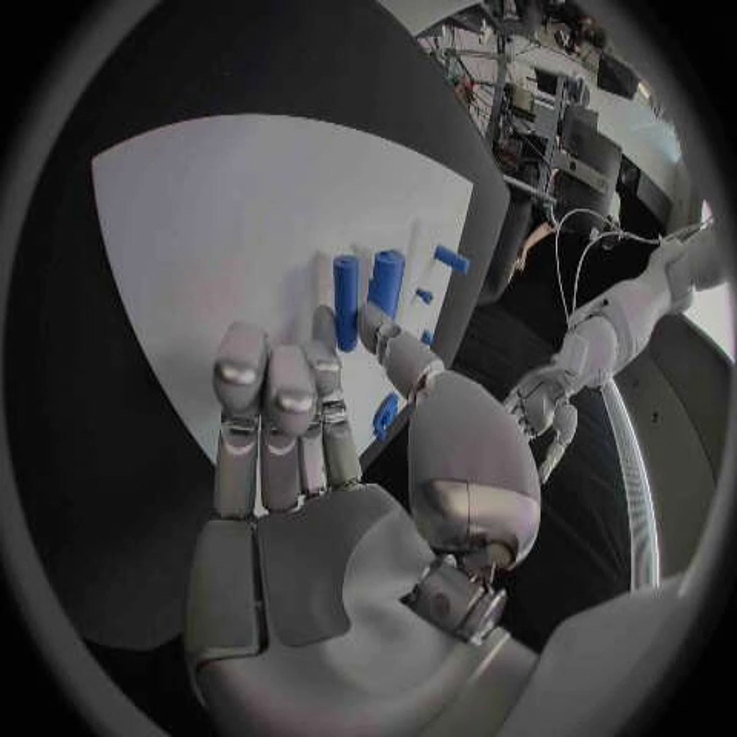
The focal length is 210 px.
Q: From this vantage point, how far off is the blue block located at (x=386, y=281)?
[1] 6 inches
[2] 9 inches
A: 1
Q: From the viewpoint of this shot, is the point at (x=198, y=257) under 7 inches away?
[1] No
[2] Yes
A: 2
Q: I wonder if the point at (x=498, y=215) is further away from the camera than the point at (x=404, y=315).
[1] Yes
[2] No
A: 1
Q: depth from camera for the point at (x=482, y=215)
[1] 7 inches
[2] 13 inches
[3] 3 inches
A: 2
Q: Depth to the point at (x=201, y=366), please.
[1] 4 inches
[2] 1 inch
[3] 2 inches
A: 1
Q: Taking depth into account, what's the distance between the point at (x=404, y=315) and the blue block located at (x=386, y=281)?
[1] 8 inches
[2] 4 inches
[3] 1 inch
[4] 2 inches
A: 2
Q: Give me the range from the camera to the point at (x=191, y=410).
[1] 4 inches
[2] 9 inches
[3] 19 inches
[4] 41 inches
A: 1
